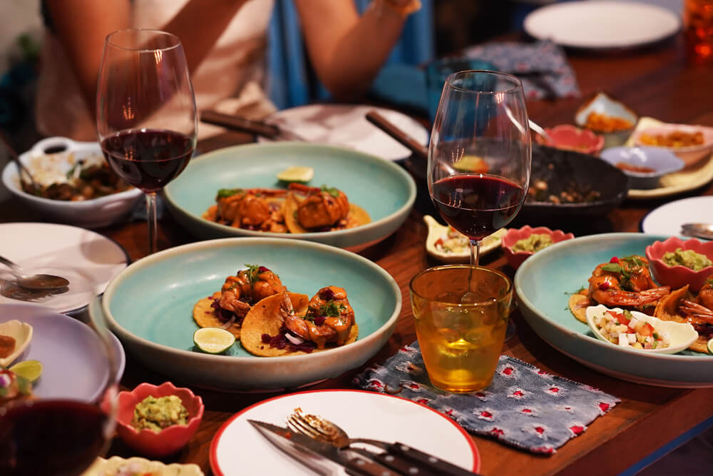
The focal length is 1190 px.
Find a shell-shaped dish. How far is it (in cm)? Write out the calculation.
Location: (659, 325)
Opposite edges: (587, 317), (695, 340)
Apparent span = sqrt((695 - 587)^2 + (340 - 317)^2) = 110 px
Real span ≈ 9.0 cm
Depth = focal length * real span / apparent span = 1190 * 9.0 / 110 = 97.4 cm
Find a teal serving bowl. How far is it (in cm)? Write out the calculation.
Location: (204, 271)
Opposite edges: (89, 312), (399, 305)
Apparent span = sqrt((399 - 89)^2 + (312 - 305)^2) = 310 px
Real span ≈ 26.6 cm
Depth = focal length * real span / apparent span = 1190 * 26.6 / 310 = 102.1 cm
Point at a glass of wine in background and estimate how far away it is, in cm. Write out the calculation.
Location: (480, 155)
Opposite edges: (482, 72), (508, 337)
Apparent span = sqrt((508 - 482)^2 + (337 - 72)^2) = 266 px
Real span ≈ 21.9 cm
Depth = focal length * real span / apparent span = 1190 * 21.9 / 266 = 98.0 cm
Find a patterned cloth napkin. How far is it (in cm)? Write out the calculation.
Location: (500, 404)
Opposite edges: (356, 376), (611, 408)
Apparent span = sqrt((611 - 356)^2 + (408 - 376)^2) = 257 px
Real span ≈ 19.8 cm
Depth = focal length * real span / apparent span = 1190 * 19.8 / 257 = 91.7 cm
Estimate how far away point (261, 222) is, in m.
1.165
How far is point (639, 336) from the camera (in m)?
0.967
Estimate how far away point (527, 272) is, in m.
1.054
